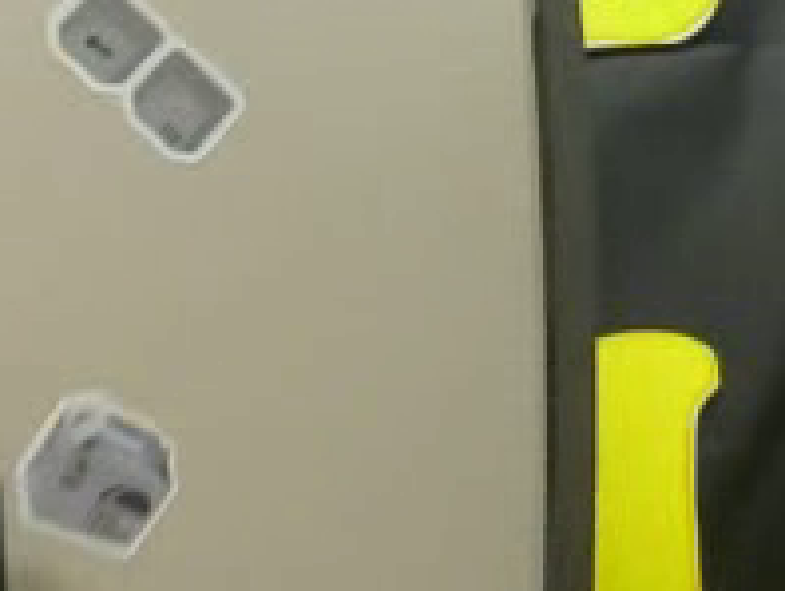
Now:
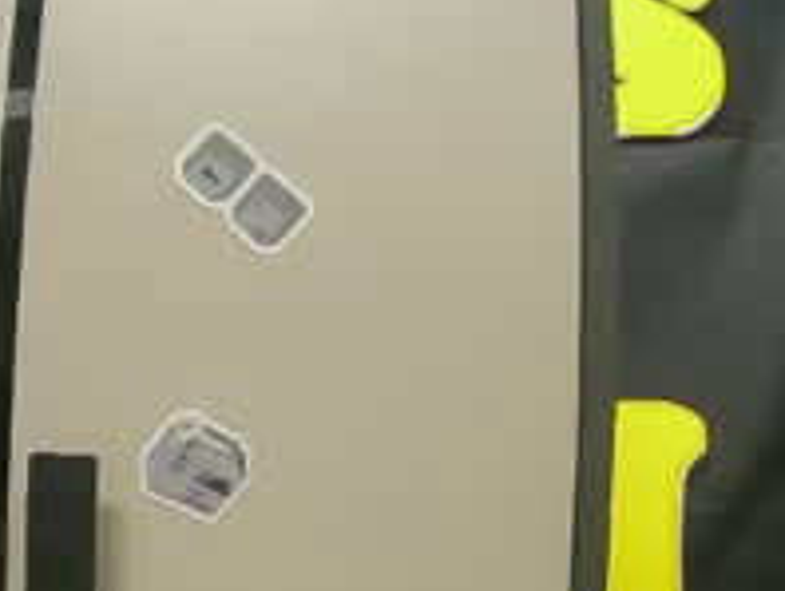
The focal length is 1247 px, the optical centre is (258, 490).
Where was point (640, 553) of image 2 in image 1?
[638, 496]
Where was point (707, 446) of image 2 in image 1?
[719, 381]
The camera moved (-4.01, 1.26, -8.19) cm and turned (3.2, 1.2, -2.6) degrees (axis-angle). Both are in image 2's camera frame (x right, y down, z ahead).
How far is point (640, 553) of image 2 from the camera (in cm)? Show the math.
Same point in image 1: (638, 496)
Lens distortion: too large to triangulate
Depth by eye ≈ 103.3 cm
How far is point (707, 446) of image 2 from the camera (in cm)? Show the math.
Same point in image 1: (719, 381)
Lens distortion: too large to triangulate
Depth by eye ≈ 104.0 cm
